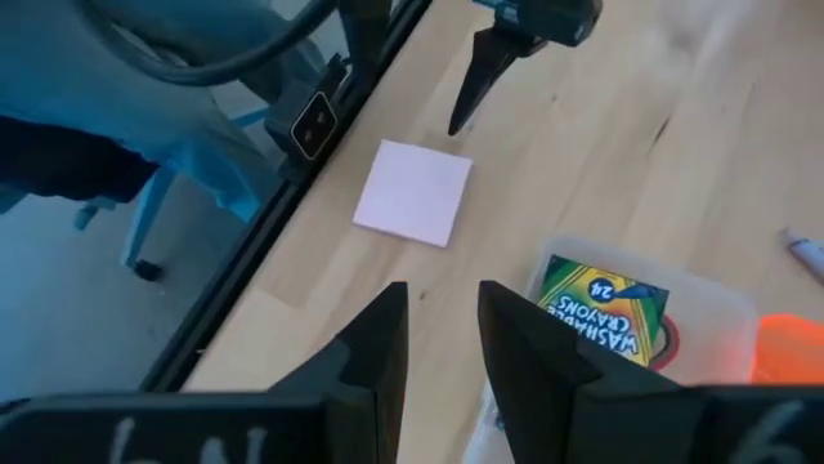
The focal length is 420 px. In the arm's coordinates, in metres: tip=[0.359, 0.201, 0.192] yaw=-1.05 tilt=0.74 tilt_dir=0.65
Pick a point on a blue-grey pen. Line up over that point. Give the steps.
Blue-grey pen: at (805, 250)
Going straight down, the gripper lands at: (458, 360)
Error right in the picture ≈ 0.242 m
Error up in the picture ≈ 0.072 m
Picture right, in the arm's axes = (cos(yaw), sin(yaw)) = (cos(-1.05), sin(-1.05)) = (0.498, -0.867)
Picture up, in the arm's axes = (-sin(yaw), cos(yaw)) = (0.867, 0.498)
Move = error right * picture right + error up * picture up = 0.242 * (0.498, -0.867) + 0.072 * (0.867, 0.498) = (0.183, -0.174) m
Target = tip + move = (0.359, 0.201) + (0.183, -0.174) = (0.542, 0.027) m
Length of the move = sqrt(0.183^2 + (-0.174)^2) = 0.253 m
Lined up before moving (within 0.02 m)? 0.253 >= 0.02, so no
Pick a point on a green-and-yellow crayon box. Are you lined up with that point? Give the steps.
Green-and-yellow crayon box: at (610, 304)
Going straight down, the gripper lands at: (458, 360)
Error right in the picture ≈ 0.092 m
Error up in the picture ≈ 0.028 m
Picture right, in the arm's axes = (cos(yaw), sin(yaw)) = (cos(-1.05), sin(-1.05)) = (0.498, -0.867)
Picture up, in the arm's axes = (-sin(yaw), cos(yaw)) = (0.867, 0.498)
Move = error right * picture right + error up * picture up = 0.092 * (0.498, -0.867) + 0.028 * (0.867, 0.498) = (0.070, -0.066) m
Target = tip + move = (0.359, 0.201) + (0.070, -0.066) = (0.429, 0.135) m
Length of the move = sqrt(0.070^2 + (-0.066)^2) = 0.096 m
Lined up (within 0.02 m)? 0.096 >= 0.02, so no
